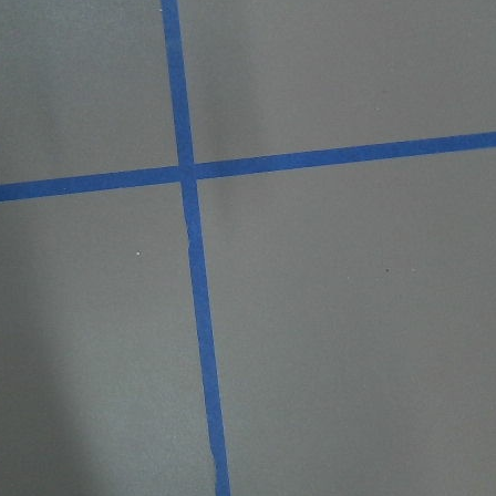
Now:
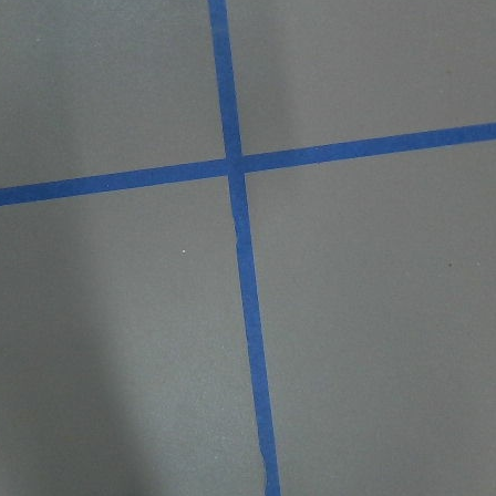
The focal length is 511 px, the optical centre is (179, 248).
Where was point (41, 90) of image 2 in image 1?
[0, 95]
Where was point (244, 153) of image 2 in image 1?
[196, 161]
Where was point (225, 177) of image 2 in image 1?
[178, 183]
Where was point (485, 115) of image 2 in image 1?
[419, 131]
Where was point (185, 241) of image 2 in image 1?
[139, 244]
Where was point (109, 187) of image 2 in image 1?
[65, 190]
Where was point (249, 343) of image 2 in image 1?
[200, 344]
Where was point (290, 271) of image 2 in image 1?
[240, 274]
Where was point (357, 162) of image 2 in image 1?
[302, 171]
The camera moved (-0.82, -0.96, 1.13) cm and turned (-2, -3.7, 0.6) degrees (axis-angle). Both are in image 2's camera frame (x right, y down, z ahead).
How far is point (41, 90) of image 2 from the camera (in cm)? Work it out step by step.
In image 1: (0, 95)
Lens distortion: small
With the camera's turn undone = (0, 95) rotated by (2, 3.7, -0.6) degrees = (33, 80)
Parallax in y = 80 - 90 = -10 px
Pixels from centre = 80 - 248 = -168 px
Depth = (focal length * move down - pixels from centre * move ahead) / parallax = (511 * (-0.96) - (-168) * 1.13) / (-10) = (-490.56 - (-189.84)) / (-10) = -300.72 / (-10) = 30.1 cm
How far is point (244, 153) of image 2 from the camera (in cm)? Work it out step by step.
In image 1: (196, 161)
Lens distortion: small
With the camera's turn undone = (196, 161) rotated by (2, 3.7, -0.6) degrees = (228, 142)
Parallax in x = 228 - 244 = -16 px
Pixels from centre = 228 - 179 = 49 px
Depth = (focal length * move right - pixels from centre * move ahead) / parallax = (511 * (-0.82) - 49 * 1.13) / (-16) = (-419.02 - 55.37) / (-16) = -474.39 / (-16) = 29.6 cm
